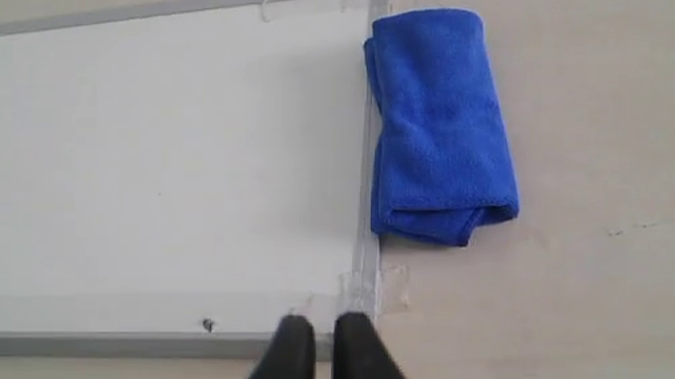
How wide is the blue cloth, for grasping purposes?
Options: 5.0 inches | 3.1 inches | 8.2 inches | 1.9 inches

3.1 inches

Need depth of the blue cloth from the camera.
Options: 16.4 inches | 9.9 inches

16.4 inches

